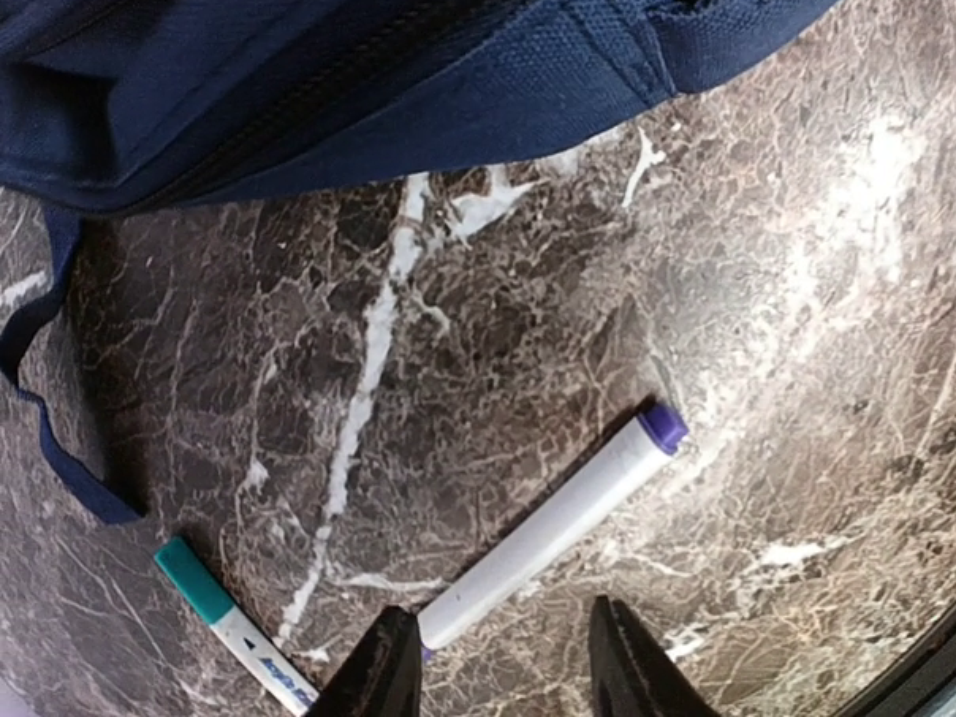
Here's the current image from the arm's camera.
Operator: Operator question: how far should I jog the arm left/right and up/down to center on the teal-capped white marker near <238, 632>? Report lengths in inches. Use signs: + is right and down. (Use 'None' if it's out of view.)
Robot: -3, 3
